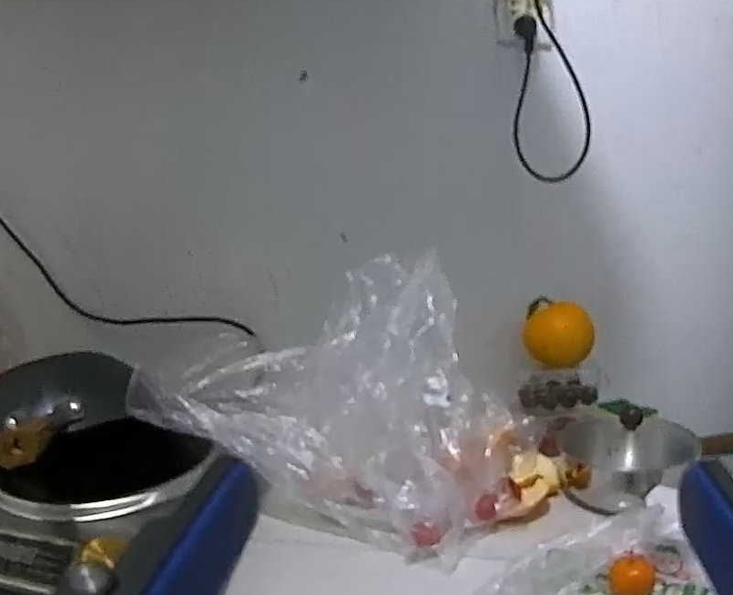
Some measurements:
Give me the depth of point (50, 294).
approx. 78.1 centimetres

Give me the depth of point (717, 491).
approx. 8.7 centimetres

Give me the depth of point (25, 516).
approx. 40.6 centimetres

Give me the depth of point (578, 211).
approx. 80.4 centimetres

